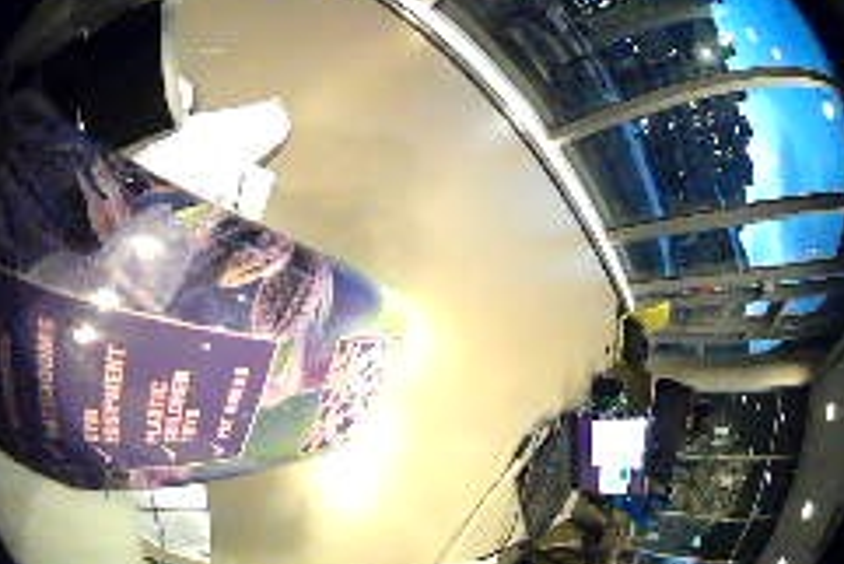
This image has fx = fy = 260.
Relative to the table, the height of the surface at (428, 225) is 0.0 cm.
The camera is 28.7 cm above the table.
